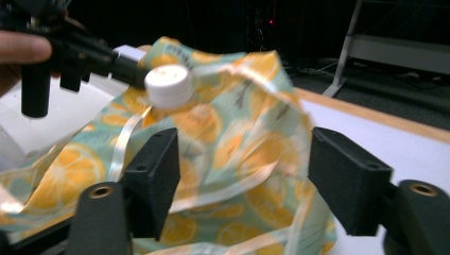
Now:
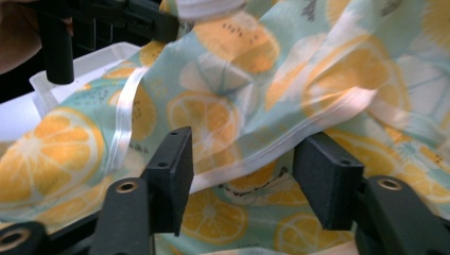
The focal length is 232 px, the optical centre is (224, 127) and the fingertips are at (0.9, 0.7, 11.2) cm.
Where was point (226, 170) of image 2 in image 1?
[186, 202]
